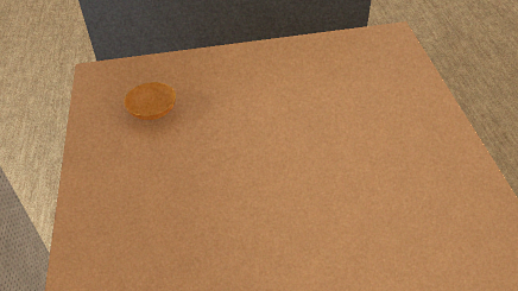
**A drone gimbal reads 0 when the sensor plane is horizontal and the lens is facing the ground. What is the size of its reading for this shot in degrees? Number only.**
46

